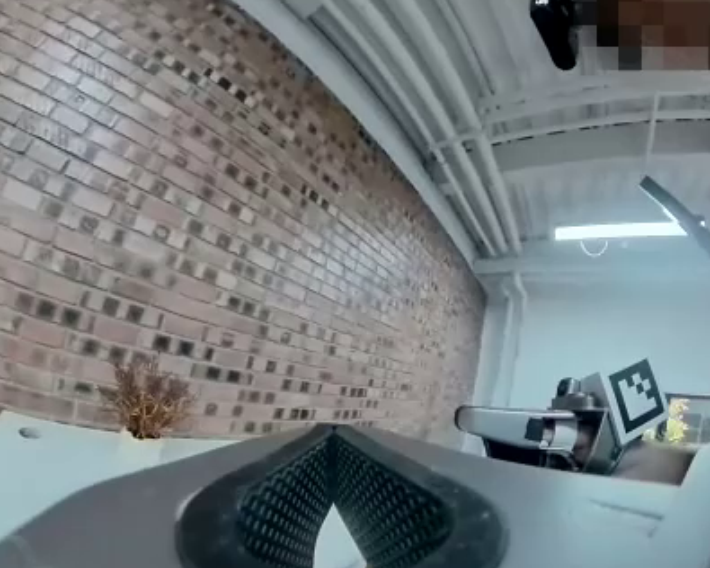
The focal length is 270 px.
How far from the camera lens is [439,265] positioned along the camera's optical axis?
7.209ft

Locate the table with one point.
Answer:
(38, 464)

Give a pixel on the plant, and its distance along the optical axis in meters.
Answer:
(146, 399), 0.451 meters

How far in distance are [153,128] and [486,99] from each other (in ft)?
6.378

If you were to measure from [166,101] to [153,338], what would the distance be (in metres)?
0.735

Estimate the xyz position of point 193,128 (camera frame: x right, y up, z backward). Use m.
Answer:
(-0.506, 0.510, -0.720)

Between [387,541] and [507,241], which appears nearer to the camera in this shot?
[387,541]

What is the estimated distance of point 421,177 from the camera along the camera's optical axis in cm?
194.6

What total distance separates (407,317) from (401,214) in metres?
0.658

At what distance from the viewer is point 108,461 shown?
1.309 feet

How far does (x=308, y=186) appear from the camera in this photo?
110.7 cm

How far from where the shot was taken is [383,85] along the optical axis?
1.475m

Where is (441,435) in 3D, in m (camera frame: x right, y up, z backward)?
(0.844, -1.430, -2.333)

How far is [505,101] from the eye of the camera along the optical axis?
1.514 m

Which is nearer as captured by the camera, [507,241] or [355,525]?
[355,525]

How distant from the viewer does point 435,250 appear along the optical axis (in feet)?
6.992

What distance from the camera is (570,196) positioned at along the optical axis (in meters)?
2.220

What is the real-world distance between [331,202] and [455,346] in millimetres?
1935

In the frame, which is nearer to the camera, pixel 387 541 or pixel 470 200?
pixel 387 541
